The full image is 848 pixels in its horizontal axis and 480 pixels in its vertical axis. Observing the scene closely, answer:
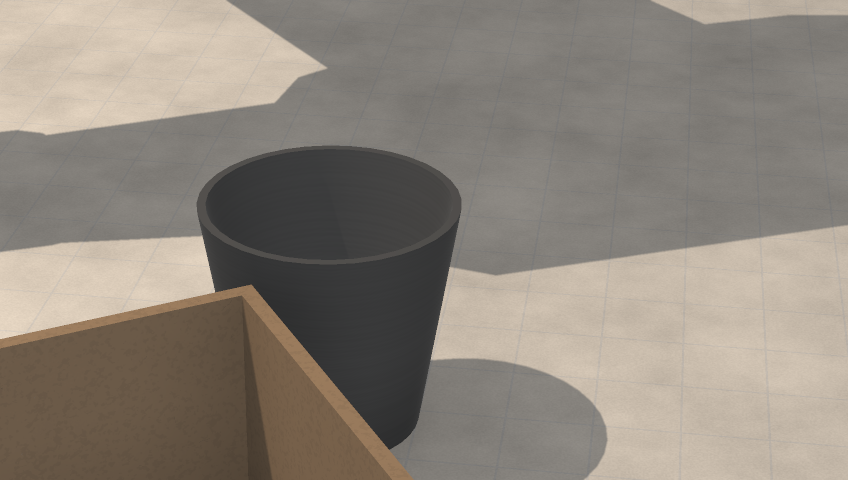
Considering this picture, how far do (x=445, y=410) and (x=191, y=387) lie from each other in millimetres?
111

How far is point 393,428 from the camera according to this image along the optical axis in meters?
0.65

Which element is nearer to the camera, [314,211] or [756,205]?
[314,211]

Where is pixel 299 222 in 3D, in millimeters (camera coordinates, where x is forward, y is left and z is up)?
(679, 44, 6)

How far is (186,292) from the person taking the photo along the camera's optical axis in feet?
2.46

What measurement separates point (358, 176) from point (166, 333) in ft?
0.37

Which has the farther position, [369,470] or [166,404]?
[166,404]

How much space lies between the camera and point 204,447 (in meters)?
0.62

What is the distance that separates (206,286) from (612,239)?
6.72 inches

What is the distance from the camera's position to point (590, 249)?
0.79 metres

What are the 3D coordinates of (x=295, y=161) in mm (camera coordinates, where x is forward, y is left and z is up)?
(672, 45, 28)

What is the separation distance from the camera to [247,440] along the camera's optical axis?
622 millimetres

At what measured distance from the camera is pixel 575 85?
0.94 metres

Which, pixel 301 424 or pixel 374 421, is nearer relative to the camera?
pixel 301 424

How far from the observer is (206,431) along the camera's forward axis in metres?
0.61

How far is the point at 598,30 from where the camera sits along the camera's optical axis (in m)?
1.01

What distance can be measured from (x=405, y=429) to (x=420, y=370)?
0.94 inches
